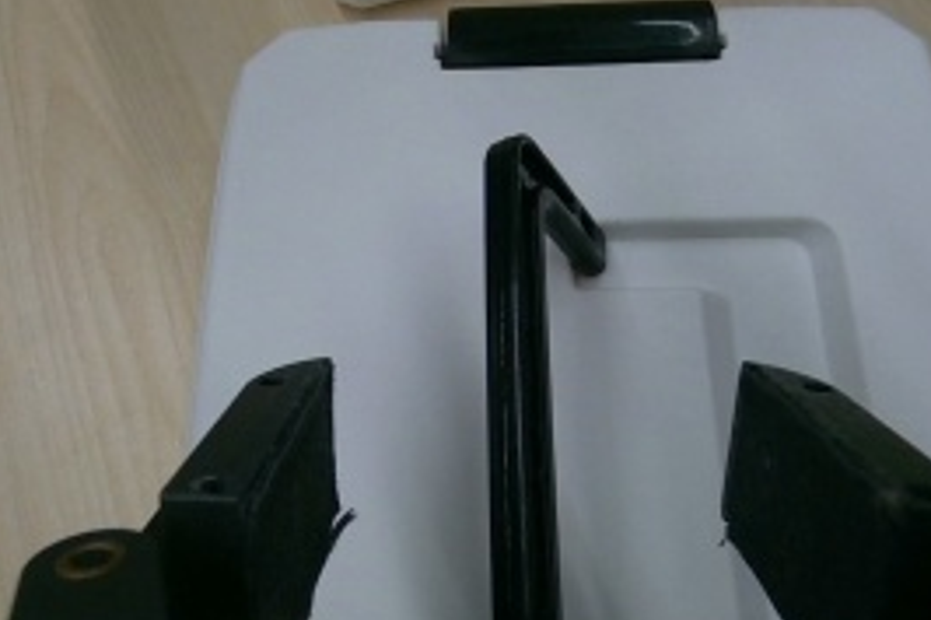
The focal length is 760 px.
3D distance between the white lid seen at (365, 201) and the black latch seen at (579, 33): 6.8cm
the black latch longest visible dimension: 6.8cm
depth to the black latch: 18.8cm
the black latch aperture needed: 1.5cm
